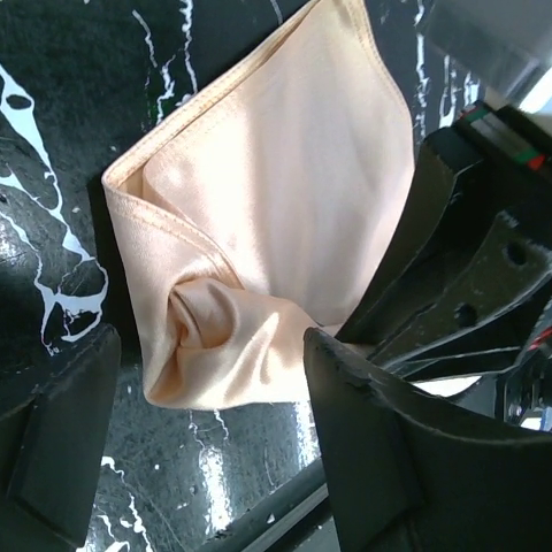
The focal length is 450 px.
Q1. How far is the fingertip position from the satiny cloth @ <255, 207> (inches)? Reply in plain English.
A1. The distance separating the satiny cloth @ <255, 207> from the fingertips is 3.2 inches.

